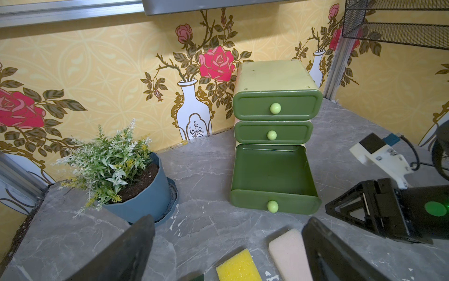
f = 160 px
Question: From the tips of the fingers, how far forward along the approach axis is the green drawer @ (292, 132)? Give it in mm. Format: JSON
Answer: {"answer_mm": 280}

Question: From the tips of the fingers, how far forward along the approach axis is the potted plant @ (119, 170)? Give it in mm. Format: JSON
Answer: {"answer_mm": 159}

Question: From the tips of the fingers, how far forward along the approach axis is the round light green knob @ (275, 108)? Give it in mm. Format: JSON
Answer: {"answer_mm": 278}

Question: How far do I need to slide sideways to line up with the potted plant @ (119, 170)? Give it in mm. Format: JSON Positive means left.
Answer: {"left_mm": 188}

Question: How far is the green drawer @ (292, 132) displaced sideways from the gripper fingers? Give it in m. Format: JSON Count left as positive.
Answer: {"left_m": -0.161}

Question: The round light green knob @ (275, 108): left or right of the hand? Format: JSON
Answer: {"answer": "right"}

